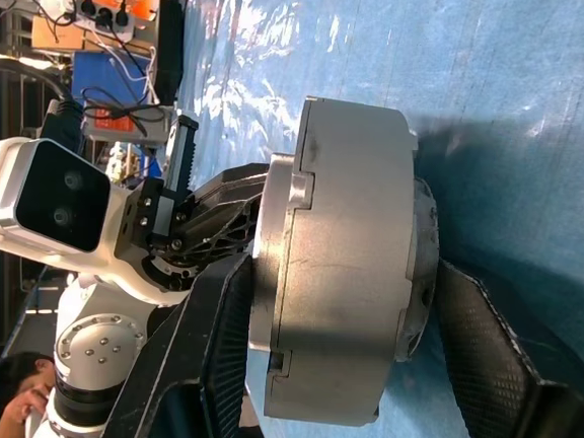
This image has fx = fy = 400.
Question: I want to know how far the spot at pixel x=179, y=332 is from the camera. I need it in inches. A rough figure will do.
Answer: 3 in

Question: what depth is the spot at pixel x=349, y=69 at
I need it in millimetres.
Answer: 172 mm

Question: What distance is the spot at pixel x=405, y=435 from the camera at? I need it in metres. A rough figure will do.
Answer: 0.11 m

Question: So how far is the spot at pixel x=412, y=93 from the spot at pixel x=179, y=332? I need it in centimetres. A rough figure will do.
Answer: 11 cm

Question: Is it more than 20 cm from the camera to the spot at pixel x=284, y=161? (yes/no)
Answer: no

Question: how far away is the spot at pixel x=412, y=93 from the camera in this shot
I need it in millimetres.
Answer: 133 mm

